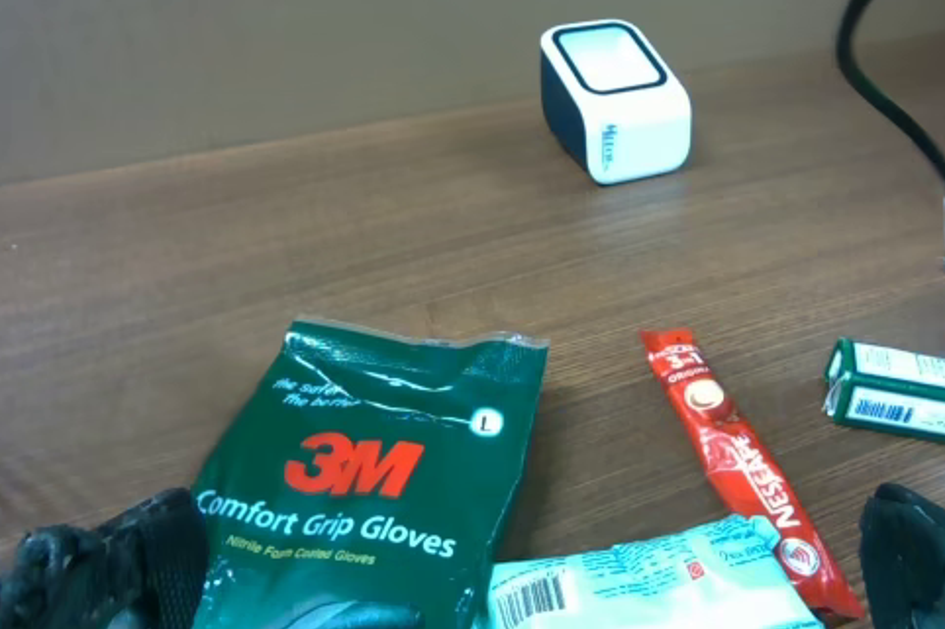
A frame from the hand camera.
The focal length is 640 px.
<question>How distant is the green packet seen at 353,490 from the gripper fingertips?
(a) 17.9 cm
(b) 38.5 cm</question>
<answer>a</answer>
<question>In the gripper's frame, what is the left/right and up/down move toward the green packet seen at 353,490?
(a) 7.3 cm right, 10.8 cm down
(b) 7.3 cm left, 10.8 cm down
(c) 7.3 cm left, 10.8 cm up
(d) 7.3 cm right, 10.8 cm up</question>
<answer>b</answer>
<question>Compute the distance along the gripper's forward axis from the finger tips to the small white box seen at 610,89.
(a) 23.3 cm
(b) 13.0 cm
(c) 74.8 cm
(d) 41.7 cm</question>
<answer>d</answer>
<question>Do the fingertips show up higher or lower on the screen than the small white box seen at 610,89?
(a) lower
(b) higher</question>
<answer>a</answer>
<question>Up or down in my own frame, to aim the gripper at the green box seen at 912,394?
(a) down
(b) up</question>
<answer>a</answer>
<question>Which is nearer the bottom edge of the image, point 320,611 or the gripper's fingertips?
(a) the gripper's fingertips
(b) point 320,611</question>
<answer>b</answer>
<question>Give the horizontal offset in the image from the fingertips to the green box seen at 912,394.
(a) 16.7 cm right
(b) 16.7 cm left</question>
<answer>a</answer>
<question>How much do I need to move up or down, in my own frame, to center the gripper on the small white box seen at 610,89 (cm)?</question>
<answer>0.4 cm up</answer>
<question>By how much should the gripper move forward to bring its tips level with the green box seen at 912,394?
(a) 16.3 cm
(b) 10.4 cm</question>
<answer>a</answer>
